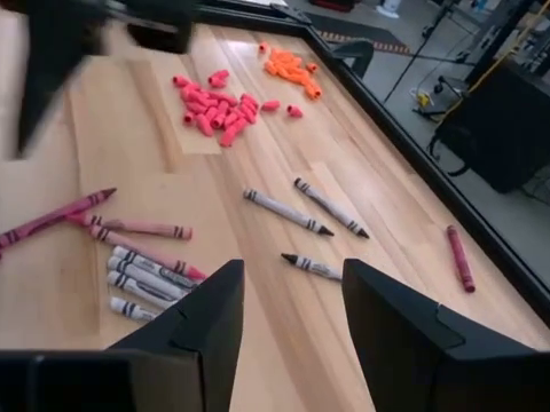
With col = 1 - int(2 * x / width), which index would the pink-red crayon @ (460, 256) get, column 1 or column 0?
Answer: Column 0.
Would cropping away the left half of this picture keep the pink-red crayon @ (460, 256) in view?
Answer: Yes.
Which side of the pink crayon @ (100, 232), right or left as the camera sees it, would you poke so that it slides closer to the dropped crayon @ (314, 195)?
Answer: Left.
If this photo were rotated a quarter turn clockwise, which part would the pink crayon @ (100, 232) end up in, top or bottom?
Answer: Top.
